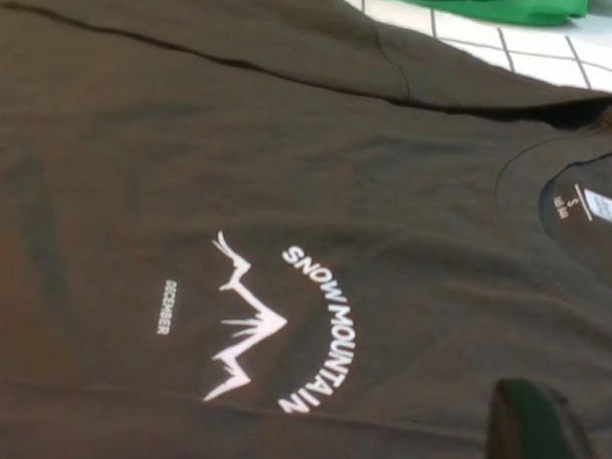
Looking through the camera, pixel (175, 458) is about 29.7 centimeters away.
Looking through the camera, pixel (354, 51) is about 56.3 centimeters away.
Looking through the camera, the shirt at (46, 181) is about 40.3 centimeters away.
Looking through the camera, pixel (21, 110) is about 44.4 centimeters away.
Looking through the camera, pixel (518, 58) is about 61.4 centimeters away.
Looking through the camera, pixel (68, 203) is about 39.4 centimeters away.
